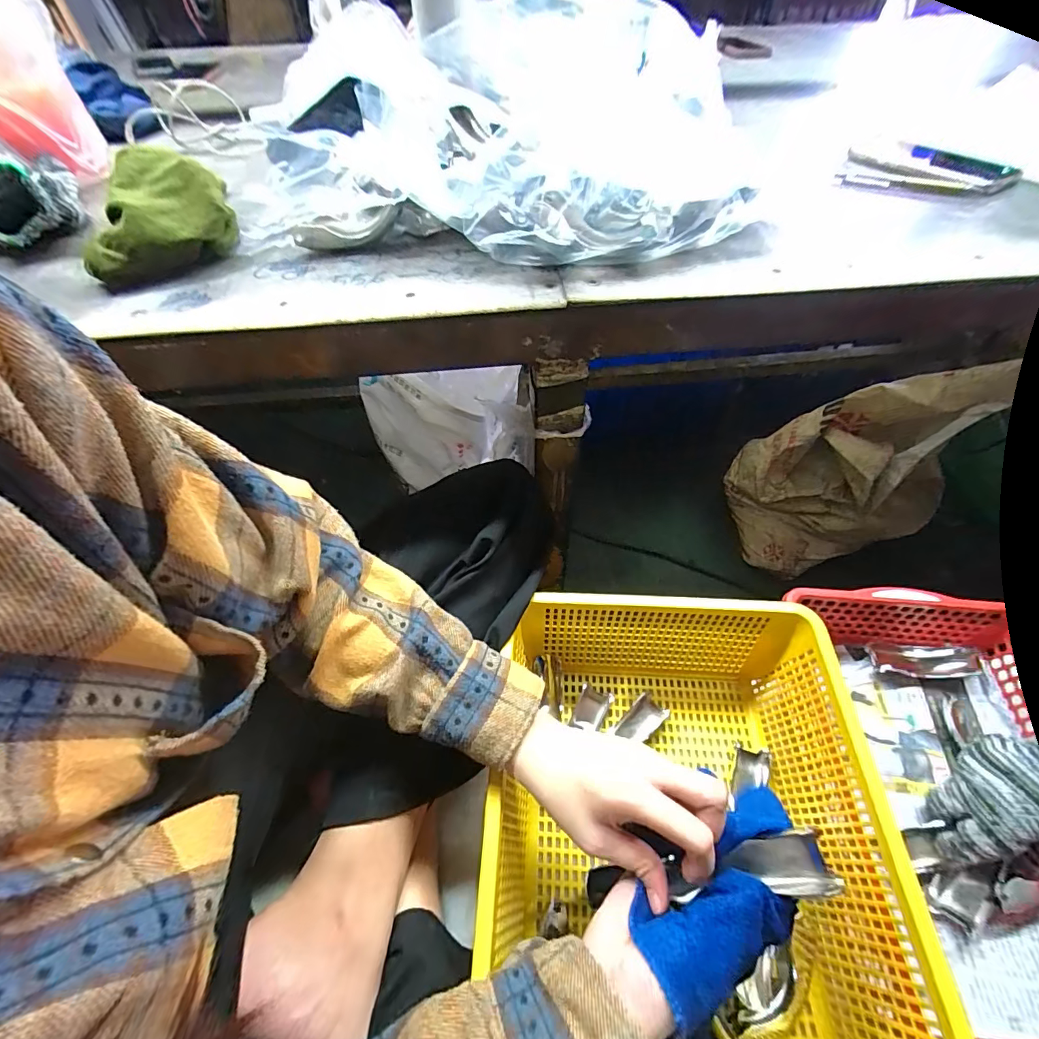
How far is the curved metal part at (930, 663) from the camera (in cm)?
51.3
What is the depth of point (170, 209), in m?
0.35
